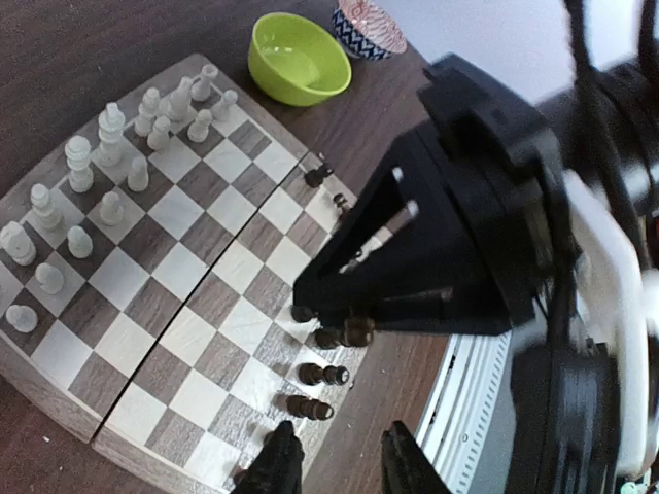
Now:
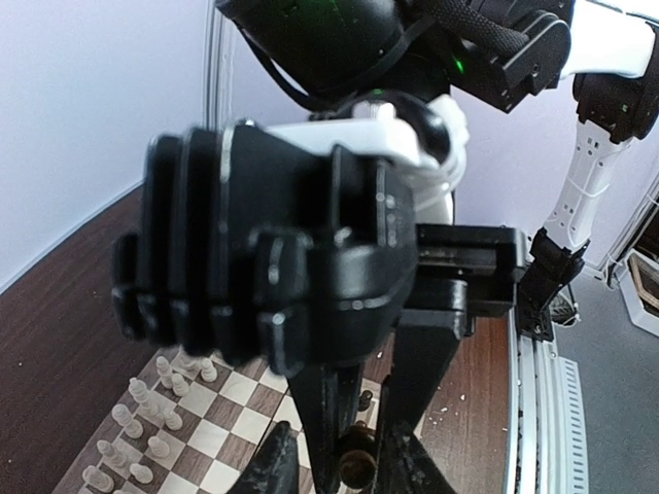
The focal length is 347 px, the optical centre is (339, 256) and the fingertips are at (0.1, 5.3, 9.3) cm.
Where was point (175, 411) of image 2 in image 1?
[144, 165]
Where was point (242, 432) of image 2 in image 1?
[220, 216]
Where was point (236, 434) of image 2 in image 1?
[212, 216]
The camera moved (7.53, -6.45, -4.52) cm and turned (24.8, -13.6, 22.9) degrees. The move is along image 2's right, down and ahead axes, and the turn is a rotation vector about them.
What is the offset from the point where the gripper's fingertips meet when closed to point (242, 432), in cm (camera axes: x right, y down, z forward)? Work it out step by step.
Same point in image 1: (220, 216)
Lens distortion: too large to triangulate
Depth ≈ 28.4 cm
Right of the camera ≈ -8.9 cm
Down from the camera ≈ 16.2 cm
Offset = (right, down, depth) - fingertips = (-8.9, 16.2, 28.4) - (0.1, 5.3, 9.3) = (-9.0, 10.9, 19.1) cm
If I closed now, would that point be between the fingertips? no
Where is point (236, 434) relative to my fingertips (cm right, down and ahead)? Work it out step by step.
Same point in image 1: (212, 216)
Lens distortion: too large to triangulate
Depth ≈ 28.1 cm
Right of the camera ≈ -9.4 cm
Down from the camera ≈ 16.3 cm
Offset = (right, down, depth) - fingertips = (-9.4, 16.3, 28.1) - (0.1, 5.3, 9.3) = (-9.5, 11.0, 18.8) cm
If I closed now, would that point be between the fingertips? no
